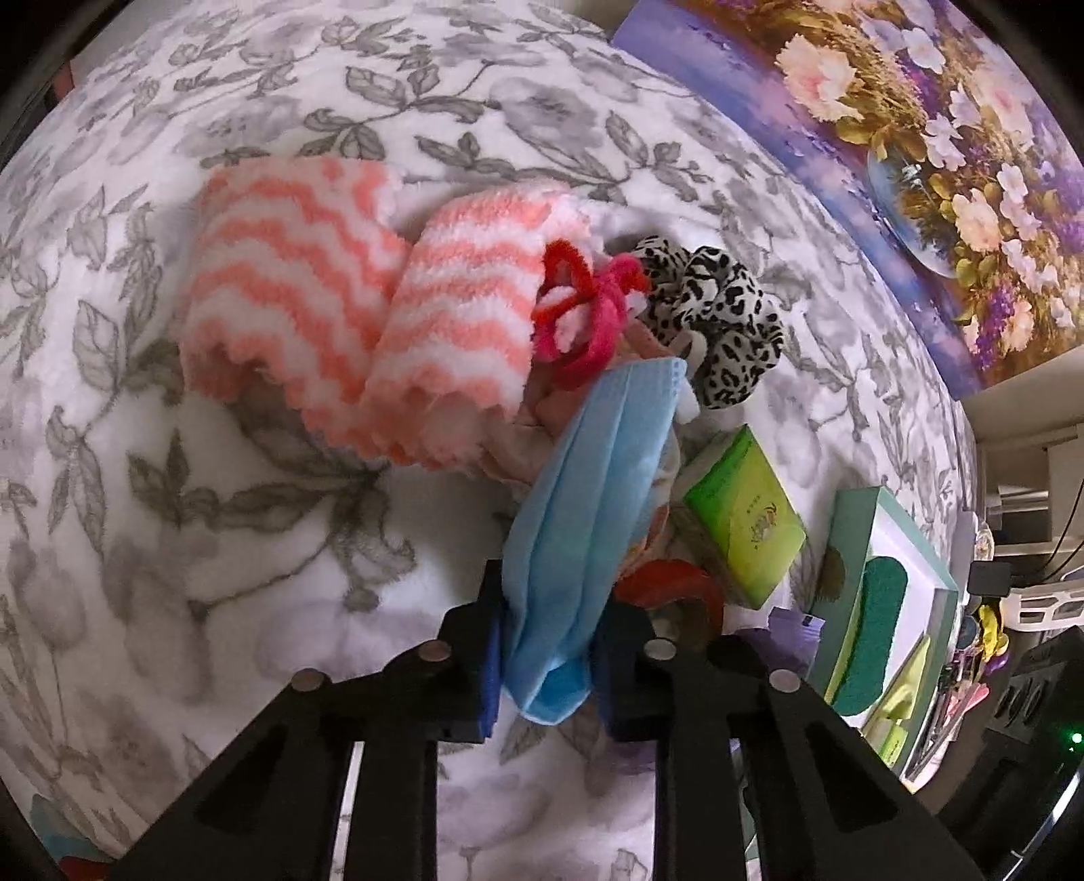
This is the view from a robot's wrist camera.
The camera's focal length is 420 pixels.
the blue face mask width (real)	2.6 centimeters
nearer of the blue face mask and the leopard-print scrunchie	The blue face mask
